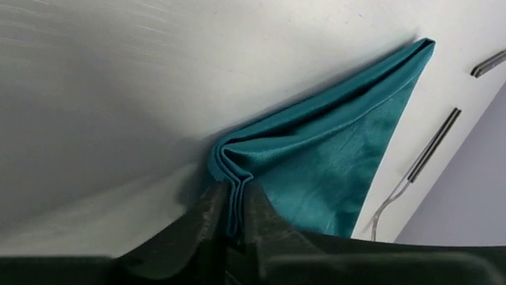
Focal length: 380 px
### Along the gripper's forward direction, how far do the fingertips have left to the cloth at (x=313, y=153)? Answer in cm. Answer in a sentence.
Only counting the approach direction, the cloth at (x=313, y=153) is forward of the fingertip plane by 5.3 centimetres.

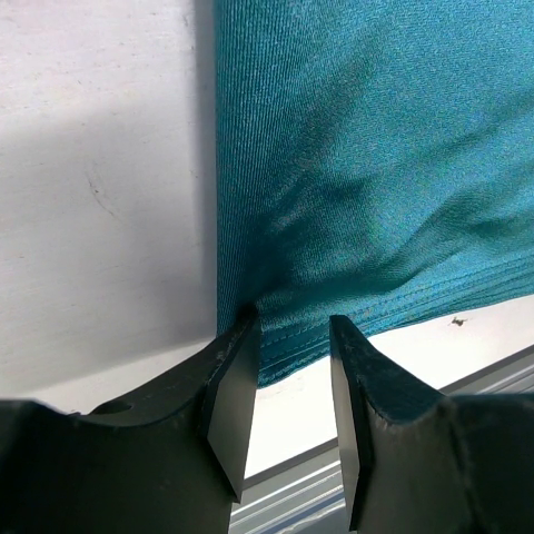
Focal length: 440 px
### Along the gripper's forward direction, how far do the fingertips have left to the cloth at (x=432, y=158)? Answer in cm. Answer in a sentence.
Only counting the approach direction, the cloth at (x=432, y=158) is forward of the fingertip plane by 3.3 centimetres.

